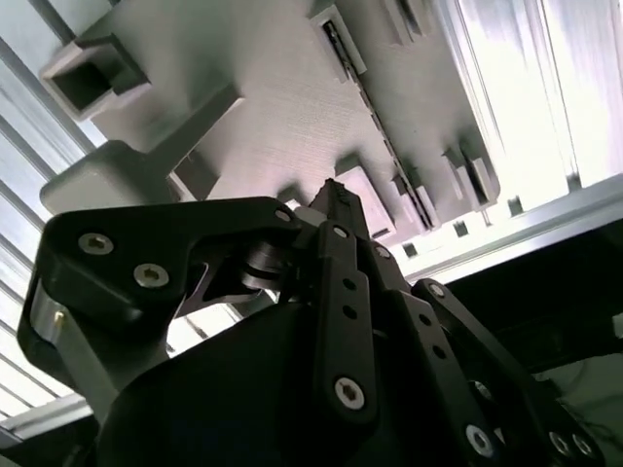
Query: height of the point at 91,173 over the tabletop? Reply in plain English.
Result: Measured up from the tabletop, the point at 91,173 is at 13.7 cm.
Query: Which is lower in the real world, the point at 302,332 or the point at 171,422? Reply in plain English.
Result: The one that's lower is the point at 302,332.
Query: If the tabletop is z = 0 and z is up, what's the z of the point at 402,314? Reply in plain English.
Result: Measured up from the tabletop, the point at 402,314 is at 16.6 cm.
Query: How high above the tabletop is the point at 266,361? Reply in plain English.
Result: Measured up from the tabletop, the point at 266,361 is at 18.8 cm.
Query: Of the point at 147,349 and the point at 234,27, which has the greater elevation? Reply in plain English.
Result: Of the point at 147,349 and the point at 234,27, the point at 147,349 is higher.
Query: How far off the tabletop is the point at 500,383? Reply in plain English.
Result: Measured up from the tabletop, the point at 500,383 is at 17.5 cm.
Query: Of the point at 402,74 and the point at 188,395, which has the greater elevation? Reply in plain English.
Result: The one that's higher is the point at 188,395.
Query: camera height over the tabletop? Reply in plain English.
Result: The camera is 23.6 cm above the tabletop.
